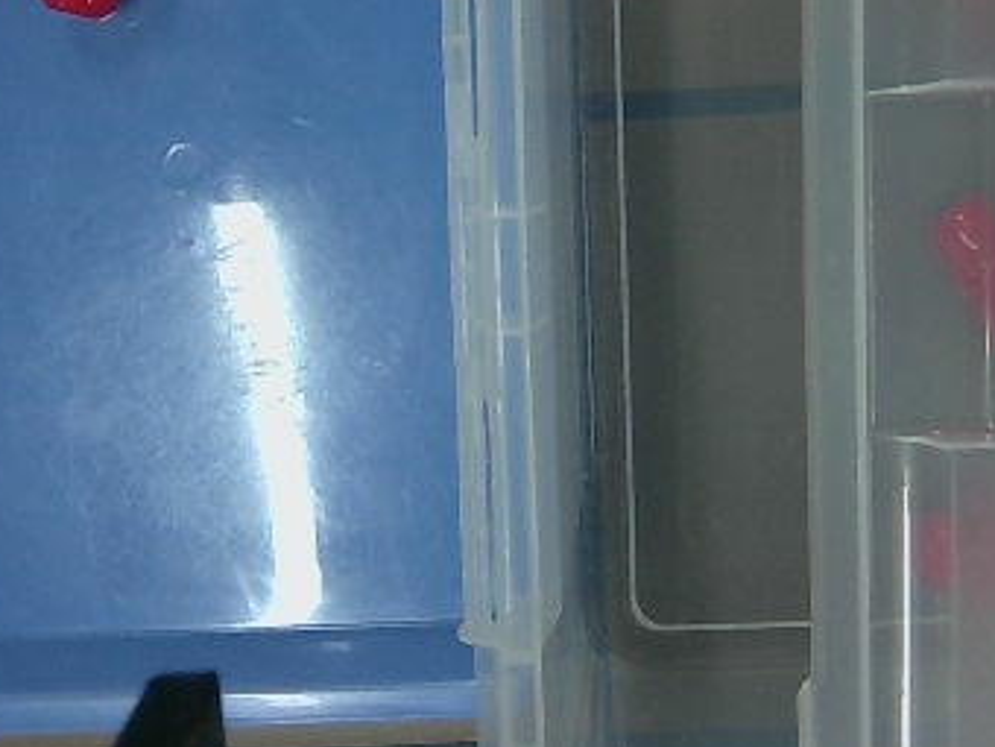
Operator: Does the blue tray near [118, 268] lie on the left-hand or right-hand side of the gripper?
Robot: left
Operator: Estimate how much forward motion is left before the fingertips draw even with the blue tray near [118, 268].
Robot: 33.2 centimetres
